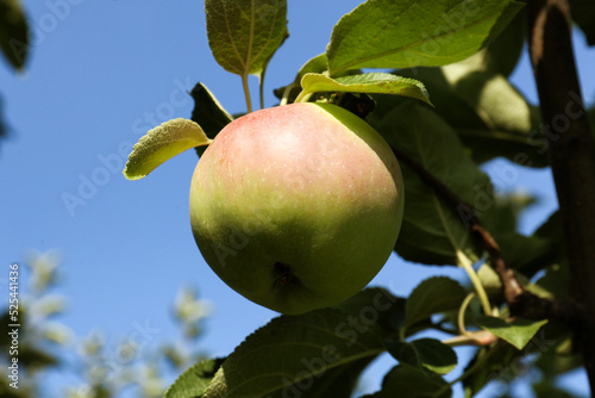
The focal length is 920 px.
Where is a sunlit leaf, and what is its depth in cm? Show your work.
Location: (364, 85)
Edges: (301, 84), (425, 88)
Apparent span = √((425 - 301)² + (88 - 84)²) = 124 px
Real span ≈ 4.0 cm
Distance = focal length × real span / apparent span = 920 × 4.0 / 124 = 29.7 cm
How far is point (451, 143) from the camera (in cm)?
41.1
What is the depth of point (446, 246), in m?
0.410
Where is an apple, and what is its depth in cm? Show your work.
Location: (298, 205)
Edges: (195, 238), (400, 172)
Apparent span = √((400 - 195)² + (238 - 172)²) = 215 px
Real span ≈ 6.9 cm
Distance = focal length × real span / apparent span = 920 × 6.9 / 215 = 29.5 cm
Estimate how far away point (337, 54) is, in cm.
32.7
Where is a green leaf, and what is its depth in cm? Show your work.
Location: (423, 201)
Edges: (414, 101), (450, 263)
Apparent span = √((450 - 414)² + (263 - 101)²) = 166 px
Real span ≈ 7.3 cm
Distance = focal length × real span / apparent span = 920 × 7.3 / 166 = 40.5 cm
